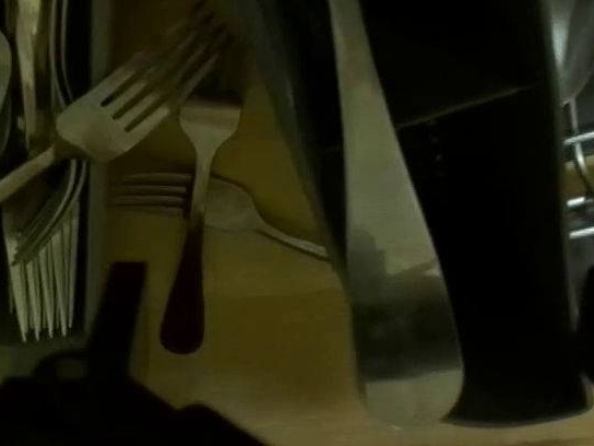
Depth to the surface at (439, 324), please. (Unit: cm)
About 17.4 cm.
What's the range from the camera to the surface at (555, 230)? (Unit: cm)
19.1 cm or so.
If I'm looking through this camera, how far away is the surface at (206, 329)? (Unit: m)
Roughly 0.424 m.
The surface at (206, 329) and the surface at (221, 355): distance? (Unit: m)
roughly 0.022 m
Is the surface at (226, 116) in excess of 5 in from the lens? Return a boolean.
True
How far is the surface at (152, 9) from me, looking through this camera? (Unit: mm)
It's about 286 mm away.
